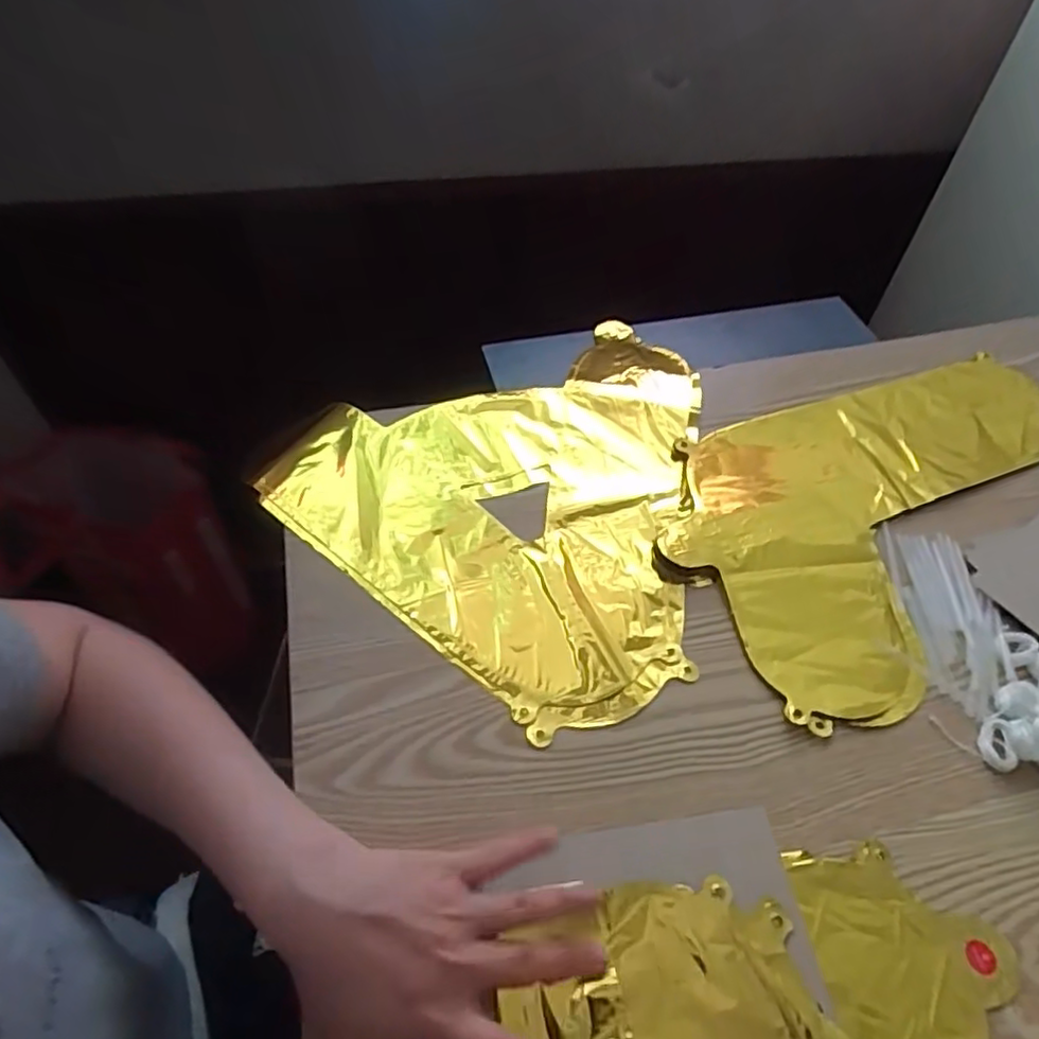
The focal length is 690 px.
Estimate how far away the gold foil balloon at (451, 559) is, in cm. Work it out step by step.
Edge pixels: (256, 489), (685, 492)
True size ≈ 34.0 cm
Size in pixels = √((685 − 256)² + (492 − 489)²) = 429 px
Distance from the camera = focal length × true size ÷ size in pixels = 690 × 34.0 ÷ 429 = 54.7 cm
